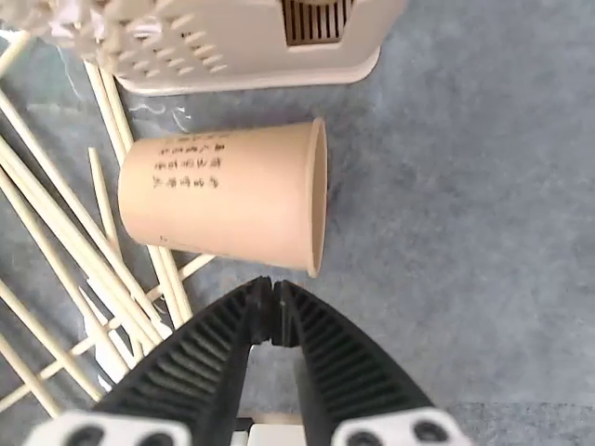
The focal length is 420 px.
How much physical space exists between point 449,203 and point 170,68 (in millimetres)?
163

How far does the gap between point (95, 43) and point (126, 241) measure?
0.12 metres

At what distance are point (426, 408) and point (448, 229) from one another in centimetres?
17.5

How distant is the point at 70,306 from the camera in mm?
245

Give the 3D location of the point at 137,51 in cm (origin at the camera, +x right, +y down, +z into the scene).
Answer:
(-6.7, -6.8, 16.7)

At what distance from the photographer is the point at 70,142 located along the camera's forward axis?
0.24 m

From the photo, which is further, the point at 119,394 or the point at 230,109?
the point at 230,109

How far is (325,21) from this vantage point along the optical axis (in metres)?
0.17

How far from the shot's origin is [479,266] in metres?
0.24

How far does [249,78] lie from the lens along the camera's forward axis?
0.22 metres

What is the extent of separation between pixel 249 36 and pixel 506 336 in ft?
0.71

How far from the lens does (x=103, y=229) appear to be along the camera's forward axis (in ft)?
0.78

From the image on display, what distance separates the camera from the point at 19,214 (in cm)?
23.5

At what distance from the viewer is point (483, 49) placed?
0.23 metres

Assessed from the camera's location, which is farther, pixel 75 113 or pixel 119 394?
pixel 75 113

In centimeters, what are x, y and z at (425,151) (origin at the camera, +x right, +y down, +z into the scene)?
(6.7, -4.1, 23.8)

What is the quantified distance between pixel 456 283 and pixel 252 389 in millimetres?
135

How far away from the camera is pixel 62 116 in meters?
0.23

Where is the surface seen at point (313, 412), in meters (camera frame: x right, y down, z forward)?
(0.001, 0.039, 0.087)

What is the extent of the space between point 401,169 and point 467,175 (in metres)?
0.04

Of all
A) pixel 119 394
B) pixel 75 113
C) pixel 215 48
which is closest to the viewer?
pixel 119 394

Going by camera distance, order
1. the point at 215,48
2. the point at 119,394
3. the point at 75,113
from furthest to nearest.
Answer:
1. the point at 75,113
2. the point at 215,48
3. the point at 119,394

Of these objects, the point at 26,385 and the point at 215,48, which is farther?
the point at 26,385
